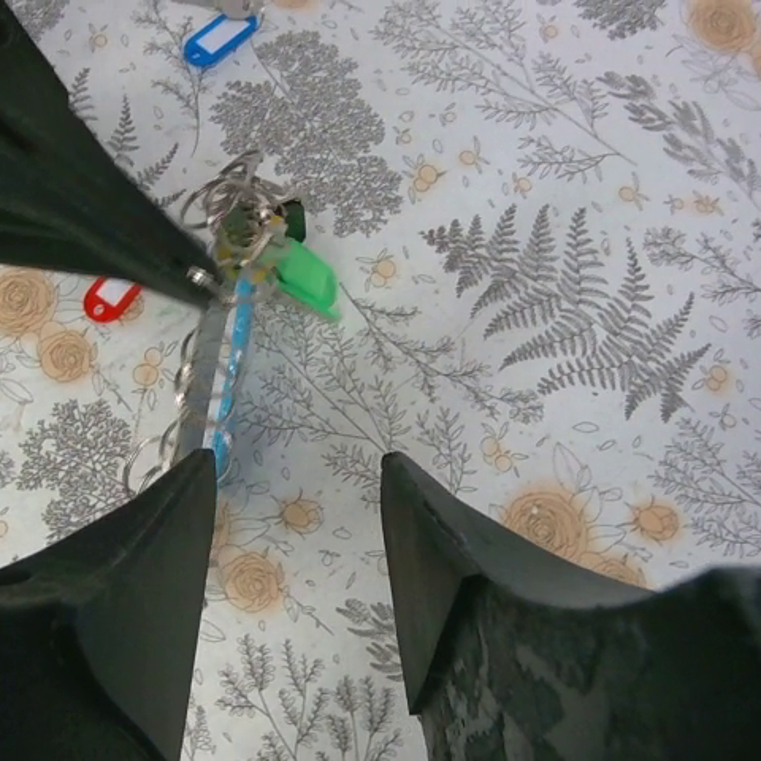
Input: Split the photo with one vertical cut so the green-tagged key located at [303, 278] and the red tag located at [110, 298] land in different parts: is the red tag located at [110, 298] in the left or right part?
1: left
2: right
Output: 1: left
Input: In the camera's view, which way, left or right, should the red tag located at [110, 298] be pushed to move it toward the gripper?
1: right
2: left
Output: 1: right
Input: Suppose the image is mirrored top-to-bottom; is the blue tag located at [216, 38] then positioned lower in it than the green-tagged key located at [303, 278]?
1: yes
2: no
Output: 1: yes
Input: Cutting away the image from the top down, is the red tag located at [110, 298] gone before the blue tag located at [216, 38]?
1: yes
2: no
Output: 2: no
